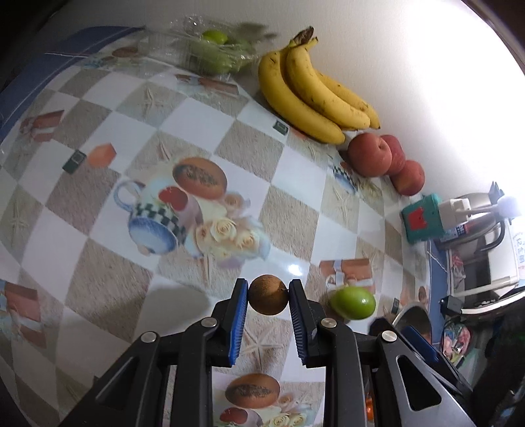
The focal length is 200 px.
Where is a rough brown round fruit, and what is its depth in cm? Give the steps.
Location: (268, 295)
Edge pixels: (262, 314), (274, 275)
Size in pixels = sqrt((274 - 262)^2 + (314 - 275)^2) = 41 px
Actual size: about 2.4 cm
Distance from the camera = focal length * actual size / size in pixels = 200 * 2.4 / 41 = 11.7 cm
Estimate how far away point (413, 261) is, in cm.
31.4
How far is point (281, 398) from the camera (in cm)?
14.5
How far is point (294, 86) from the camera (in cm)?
21.7
